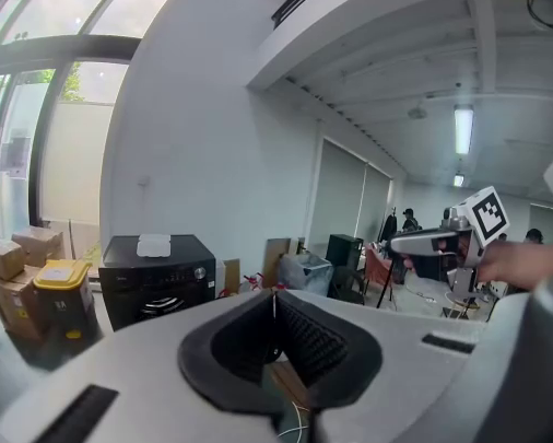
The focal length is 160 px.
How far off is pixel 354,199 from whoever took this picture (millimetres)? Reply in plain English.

Pixel 354,199 sits 3263 millimetres from the camera.

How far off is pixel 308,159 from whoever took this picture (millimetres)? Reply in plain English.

Pixel 308,159 sits 2151 millimetres from the camera.

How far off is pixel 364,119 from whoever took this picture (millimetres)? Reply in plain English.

Pixel 364,119 sits 2162 millimetres from the camera.

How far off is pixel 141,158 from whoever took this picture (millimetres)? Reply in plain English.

Pixel 141,158 sits 1094 millimetres from the camera.

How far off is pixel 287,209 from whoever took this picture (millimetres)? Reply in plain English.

Pixel 287,209 sits 2108 millimetres from the camera.

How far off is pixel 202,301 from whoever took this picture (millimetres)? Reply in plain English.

Pixel 202,301 sits 887 millimetres from the camera.

